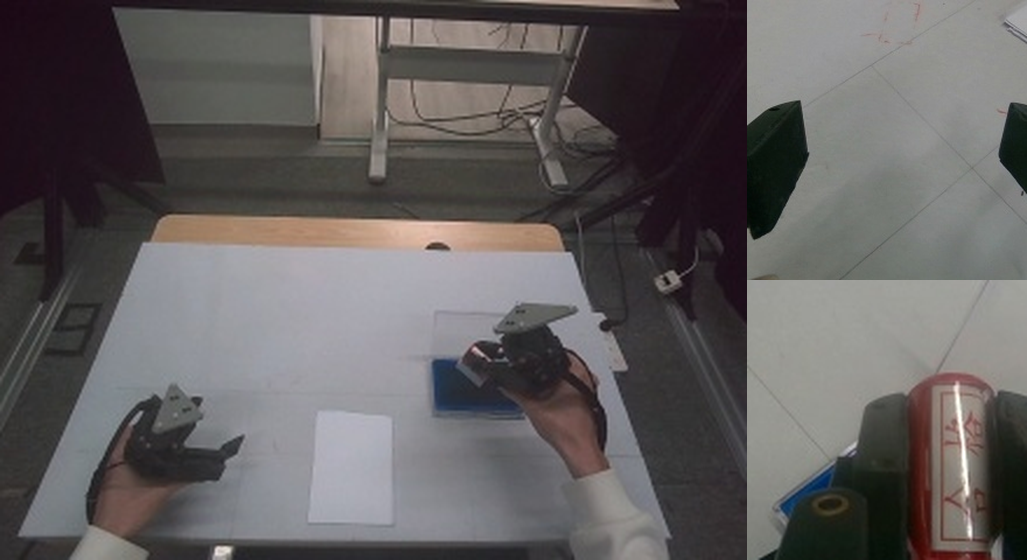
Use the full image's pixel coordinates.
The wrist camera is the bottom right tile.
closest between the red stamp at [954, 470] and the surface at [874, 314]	The red stamp at [954, 470].
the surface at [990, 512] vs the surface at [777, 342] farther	The surface at [777, 342].
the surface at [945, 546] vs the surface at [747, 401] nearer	The surface at [945, 546].
